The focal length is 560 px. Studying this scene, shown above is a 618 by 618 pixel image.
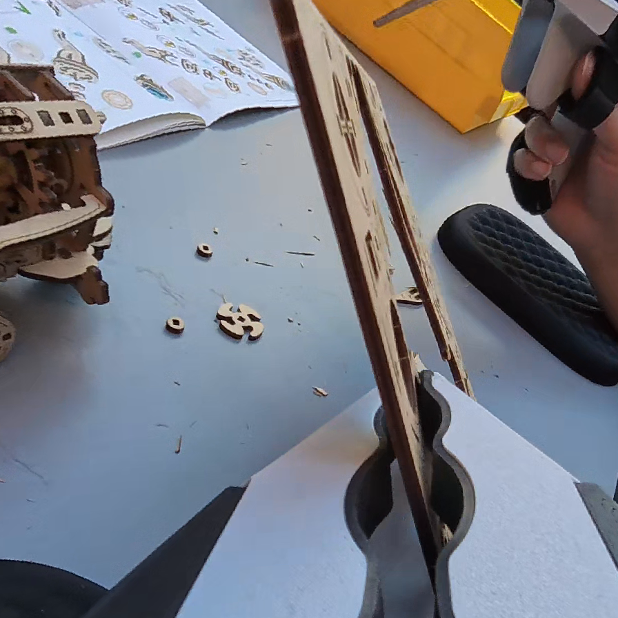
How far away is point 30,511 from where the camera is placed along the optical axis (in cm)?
18.0

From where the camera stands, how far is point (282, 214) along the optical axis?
1.204 ft

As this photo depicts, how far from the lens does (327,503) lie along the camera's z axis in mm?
88

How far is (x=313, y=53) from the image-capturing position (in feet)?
0.294

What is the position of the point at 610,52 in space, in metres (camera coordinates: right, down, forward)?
(0.169, -0.138, 0.317)

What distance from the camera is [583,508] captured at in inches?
3.07

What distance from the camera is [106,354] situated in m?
0.238

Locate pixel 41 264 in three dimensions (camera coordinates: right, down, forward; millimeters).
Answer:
(-87, -11, 219)

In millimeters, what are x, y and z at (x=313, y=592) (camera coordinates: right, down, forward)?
(1, 39, 71)

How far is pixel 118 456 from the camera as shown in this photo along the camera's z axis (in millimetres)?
205

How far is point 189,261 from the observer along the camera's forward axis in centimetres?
29.9

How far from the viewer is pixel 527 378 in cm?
34.9
